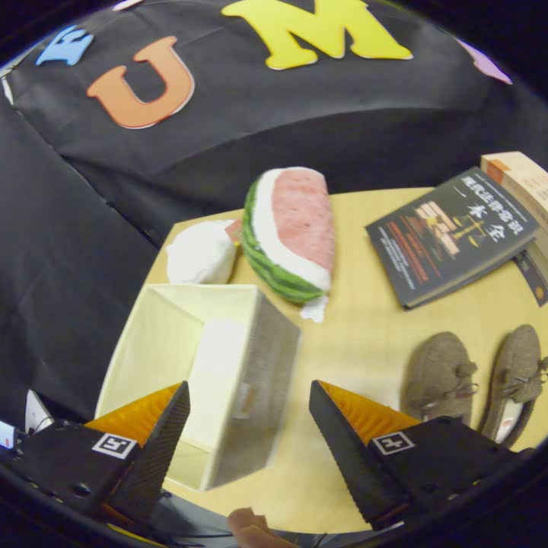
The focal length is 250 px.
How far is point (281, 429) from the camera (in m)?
0.284
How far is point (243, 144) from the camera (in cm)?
54.0
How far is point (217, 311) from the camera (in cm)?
37.0
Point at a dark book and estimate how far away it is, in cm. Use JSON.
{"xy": [460, 229], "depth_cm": 25.4}
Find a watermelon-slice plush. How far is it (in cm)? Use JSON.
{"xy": [288, 223], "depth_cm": 34.8}
